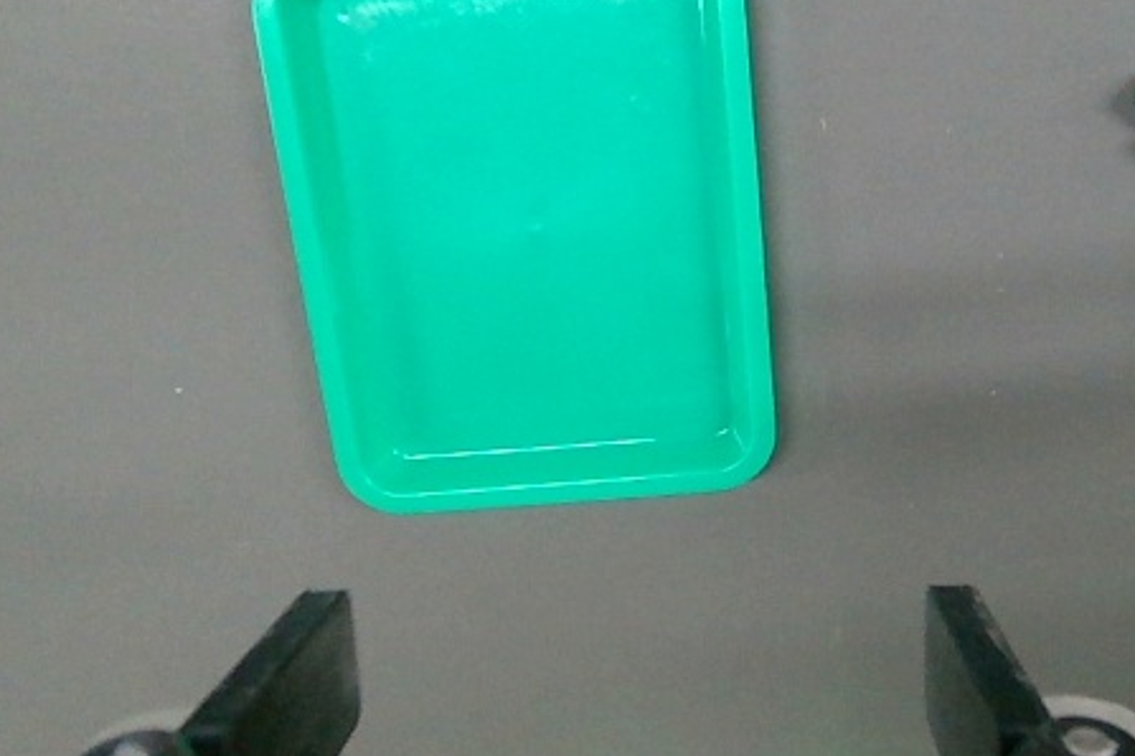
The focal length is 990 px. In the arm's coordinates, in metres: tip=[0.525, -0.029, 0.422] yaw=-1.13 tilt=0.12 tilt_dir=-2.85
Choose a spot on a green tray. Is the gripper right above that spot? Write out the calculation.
Green tray: at (521, 209)
Going straight down, the gripper lands at: (701, 238)
Error right in the picture ≈ -0.105 m
Error up in the picture ≈ 0.020 m
Picture right, in the arm's axes = (cos(yaw), sin(yaw)) = (cos(-1.13), sin(-1.13)) = (0.427, -0.904)
Picture up, in the arm's axes = (-sin(yaw), cos(yaw)) = (0.904, 0.427)
Move = error right × picture right + error up × picture up = -0.105 × (0.427, -0.904) + 0.020 × (0.904, 0.427) = (-0.027, 0.103) m
Goal = tip + move = (0.525, -0.029) + (-0.027, 0.103) = (0.498, 0.074) m
Distance to move = √((-0.027)² + 0.103²) = 0.106 m
Lined up (within 0.02 m)? 0.106 ≥ 0.02, so no
